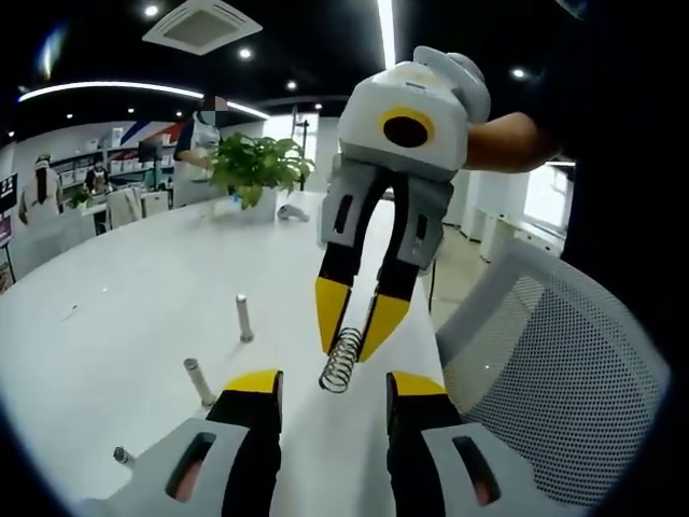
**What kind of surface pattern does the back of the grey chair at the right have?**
A fine mesh of small holes

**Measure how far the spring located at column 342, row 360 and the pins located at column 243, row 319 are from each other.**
14.7 centimeters

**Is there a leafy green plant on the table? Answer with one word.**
Yes

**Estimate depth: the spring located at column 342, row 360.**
12.8 centimeters

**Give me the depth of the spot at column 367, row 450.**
13.6 centimeters

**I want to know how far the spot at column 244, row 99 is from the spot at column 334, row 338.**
537.8 centimeters

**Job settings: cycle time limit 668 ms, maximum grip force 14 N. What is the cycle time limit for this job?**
The cycle time limit is 668 ms.

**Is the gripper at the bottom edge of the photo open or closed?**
The gripper at the bottom edge is open.

